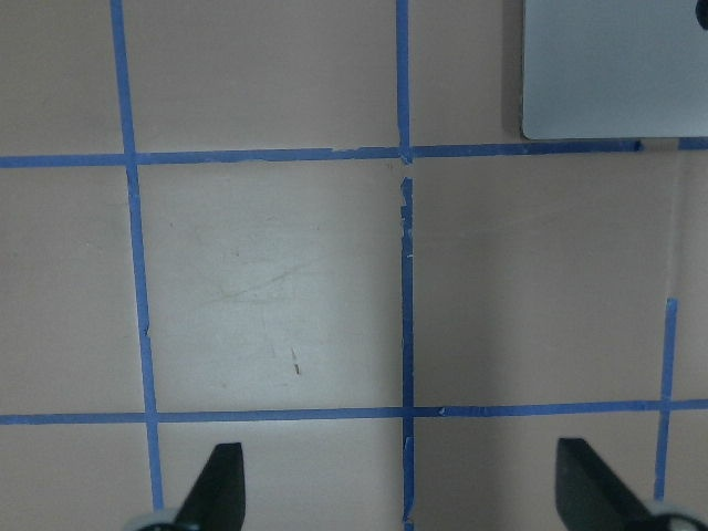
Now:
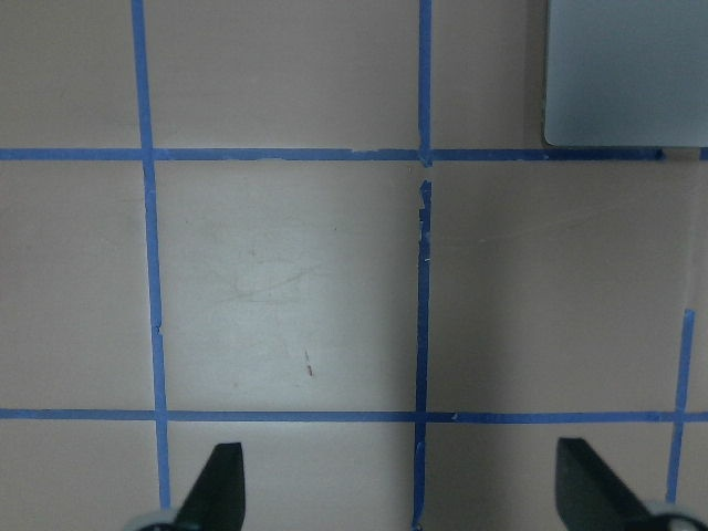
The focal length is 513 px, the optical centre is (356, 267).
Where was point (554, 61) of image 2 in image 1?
[530, 55]
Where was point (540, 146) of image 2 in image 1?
[519, 140]
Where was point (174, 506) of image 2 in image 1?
[169, 506]
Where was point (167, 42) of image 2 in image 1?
[146, 47]
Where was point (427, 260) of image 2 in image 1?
[410, 256]
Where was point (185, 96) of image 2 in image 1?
[165, 100]
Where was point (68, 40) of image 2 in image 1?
[48, 48]
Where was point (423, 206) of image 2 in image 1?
[404, 203]
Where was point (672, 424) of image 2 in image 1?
[658, 412]
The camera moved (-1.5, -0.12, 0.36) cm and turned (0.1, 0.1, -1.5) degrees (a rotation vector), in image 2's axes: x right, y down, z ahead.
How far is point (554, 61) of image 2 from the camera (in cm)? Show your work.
Same point in image 1: (530, 55)
Lens distortion: small
With the camera's turn undone = (530, 55) rotated by (-0.1, -0.1, 1.5) degrees = (534, 61)
Disparity in x = 534 - 554 = -20 px
Pixels from centre = 534 - 356 = 178 px
Depth = (focal length * move right - pixels from centre * move ahead) / disparity = (513 * (-1.5) - 178 * 0.36) / (-20) = (-769.5 - 64.08) / (-20) = -833.58 / (-20) = 41.7 cm
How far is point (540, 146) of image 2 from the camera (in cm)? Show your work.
Same point in image 1: (519, 140)
Lens distortion: small
With the camera's turn undone = (519, 140) rotated by (-0.1, -0.1, 1.5) degrees = (521, 145)
Disparity in x = 521 - 540 = -19 px
Pixels from centre = 521 - 356 = 165 px
Depth = (focal length * move right - pixels from centre * move ahead) / disparity = (513 * (-1.5) - 165 * 0.36) / (-19) = (-769.5 - 59.4) / (-19) = -828.9 / (-19) = 43.6 cm
